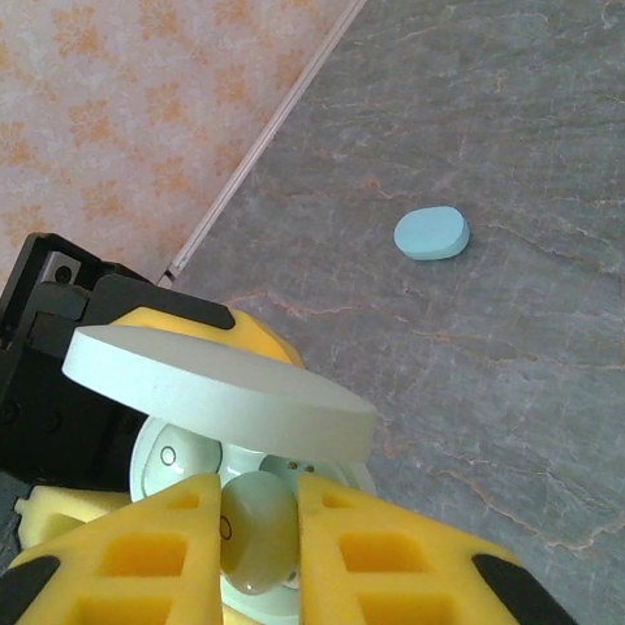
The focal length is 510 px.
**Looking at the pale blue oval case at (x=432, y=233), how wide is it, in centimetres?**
Around 6.1 cm across.

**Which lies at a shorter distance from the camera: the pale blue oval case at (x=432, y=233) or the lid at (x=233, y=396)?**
The lid sits closer.

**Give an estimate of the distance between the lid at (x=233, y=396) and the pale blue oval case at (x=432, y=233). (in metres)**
It comes to 0.383 m.

